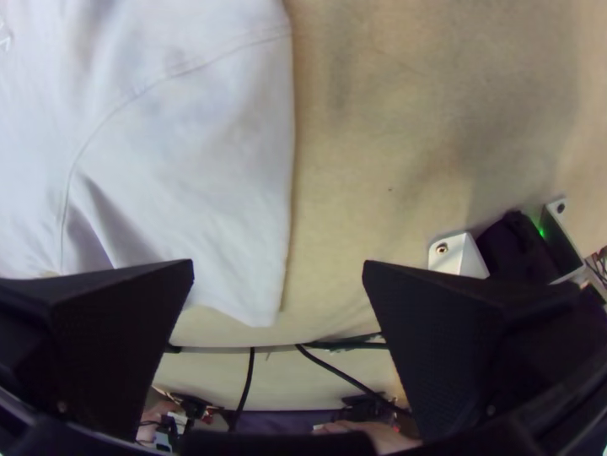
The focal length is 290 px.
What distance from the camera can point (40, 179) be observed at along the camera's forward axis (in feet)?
0.44

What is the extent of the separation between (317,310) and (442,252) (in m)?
0.10

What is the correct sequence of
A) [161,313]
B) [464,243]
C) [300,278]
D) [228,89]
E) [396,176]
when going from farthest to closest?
[300,278] → [464,243] → [396,176] → [228,89] → [161,313]

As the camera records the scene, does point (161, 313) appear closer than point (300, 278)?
Yes

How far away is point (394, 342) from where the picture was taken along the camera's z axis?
9.2 centimetres

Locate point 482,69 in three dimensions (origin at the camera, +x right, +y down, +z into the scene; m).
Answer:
(0.079, -0.064, 0.093)

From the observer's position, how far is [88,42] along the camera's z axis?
82mm

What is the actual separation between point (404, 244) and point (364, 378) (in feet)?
0.98

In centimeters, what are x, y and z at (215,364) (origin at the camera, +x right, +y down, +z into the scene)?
(-10.6, 17.4, 32.5)

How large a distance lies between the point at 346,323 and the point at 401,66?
0.640 feet

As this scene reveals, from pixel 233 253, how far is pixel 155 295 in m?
0.09

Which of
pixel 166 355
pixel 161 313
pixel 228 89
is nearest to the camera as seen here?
pixel 161 313

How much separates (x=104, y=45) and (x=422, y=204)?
174 mm

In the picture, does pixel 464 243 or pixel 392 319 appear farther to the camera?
pixel 464 243

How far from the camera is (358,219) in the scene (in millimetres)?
151

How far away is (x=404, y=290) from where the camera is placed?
0.280ft

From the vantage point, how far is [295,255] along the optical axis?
17.1cm

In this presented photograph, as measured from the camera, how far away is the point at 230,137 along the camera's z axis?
0.390 feet

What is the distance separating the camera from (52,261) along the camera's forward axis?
182mm

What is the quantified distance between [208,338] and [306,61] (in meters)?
0.26

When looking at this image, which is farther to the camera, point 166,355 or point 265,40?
point 166,355

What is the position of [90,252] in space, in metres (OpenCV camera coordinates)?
(-0.154, 0.023, 0.170)

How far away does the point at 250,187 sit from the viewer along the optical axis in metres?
0.14
